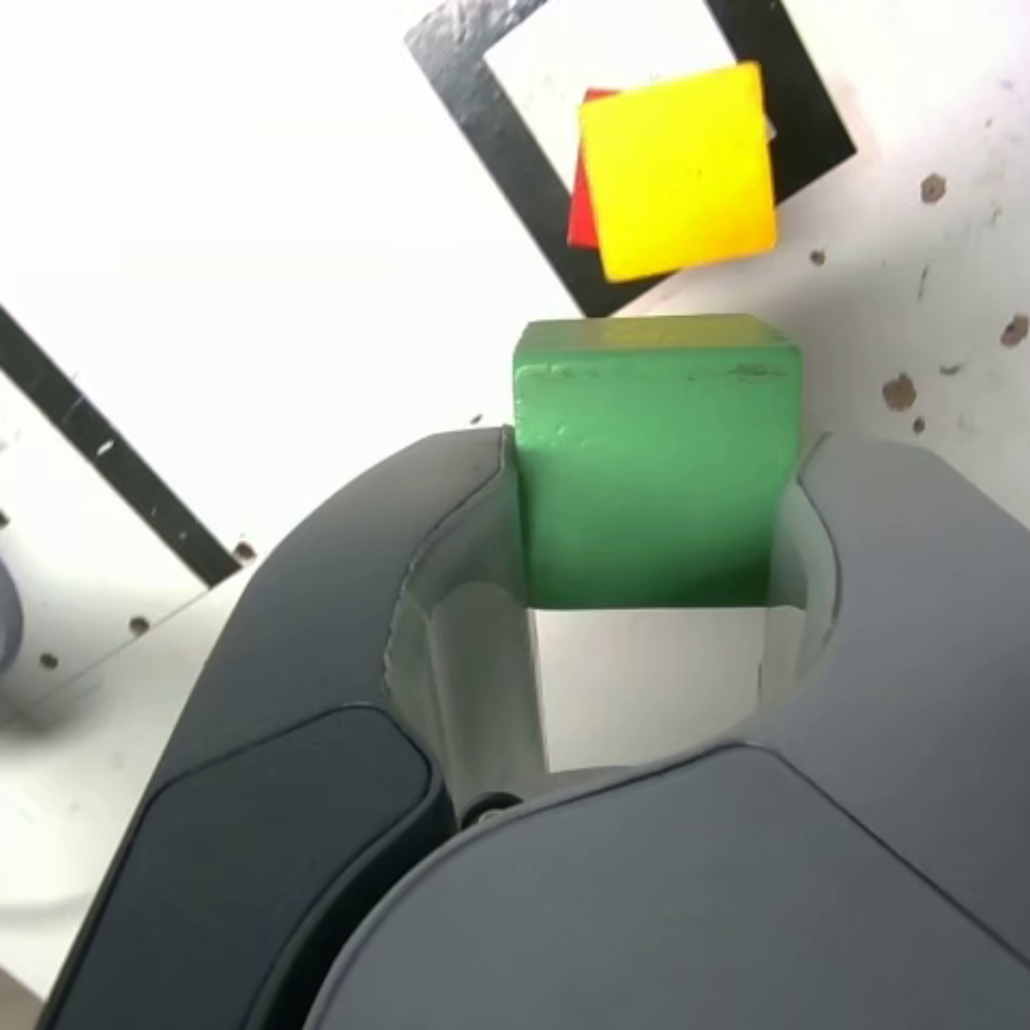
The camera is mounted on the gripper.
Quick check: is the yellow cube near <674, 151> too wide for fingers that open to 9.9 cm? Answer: No.
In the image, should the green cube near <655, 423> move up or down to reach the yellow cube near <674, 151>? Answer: Up.
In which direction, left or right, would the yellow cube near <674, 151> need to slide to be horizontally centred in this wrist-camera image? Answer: Left.
